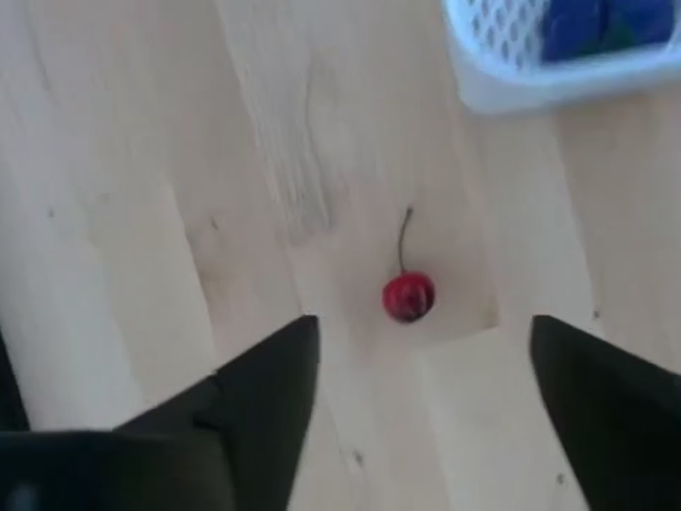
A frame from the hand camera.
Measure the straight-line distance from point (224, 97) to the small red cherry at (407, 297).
13.5 centimetres
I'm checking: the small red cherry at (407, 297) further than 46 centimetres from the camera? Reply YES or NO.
NO
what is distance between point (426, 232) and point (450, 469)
12.0 centimetres
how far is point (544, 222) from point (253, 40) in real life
16.9 centimetres
